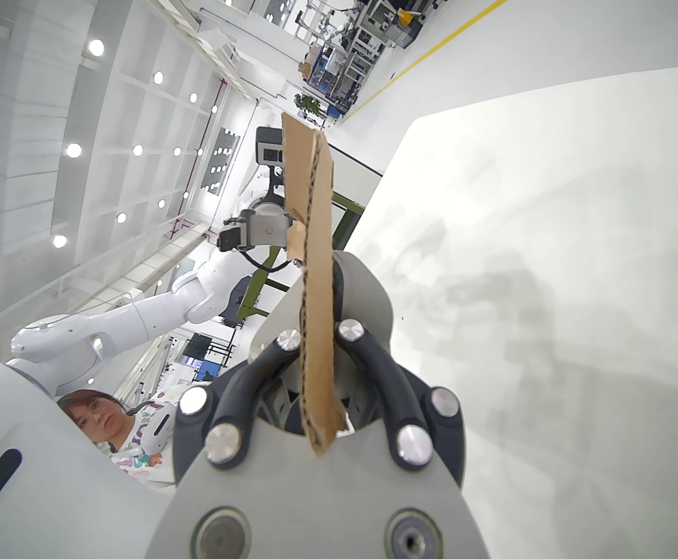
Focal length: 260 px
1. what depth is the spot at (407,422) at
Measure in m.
Around 0.060 m.
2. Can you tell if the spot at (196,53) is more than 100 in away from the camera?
Yes.
